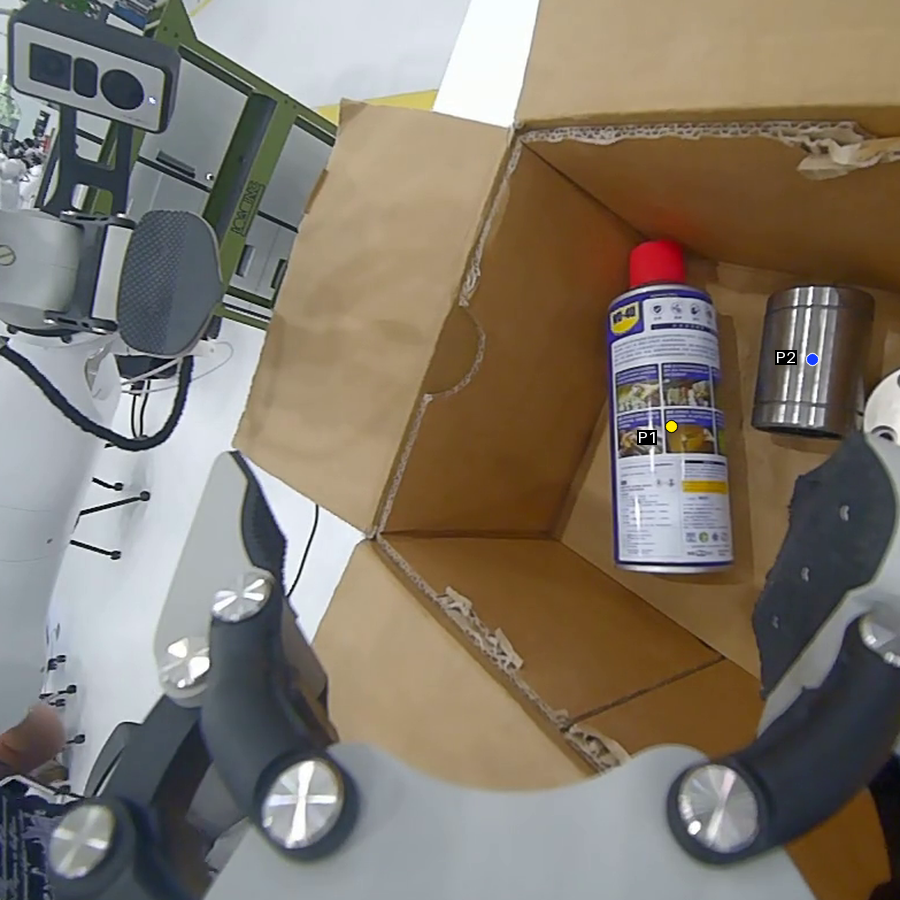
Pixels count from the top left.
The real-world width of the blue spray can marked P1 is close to 2.3 in.
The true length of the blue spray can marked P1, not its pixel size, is 7.4 in.
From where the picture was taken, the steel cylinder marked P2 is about 10.4 in away.
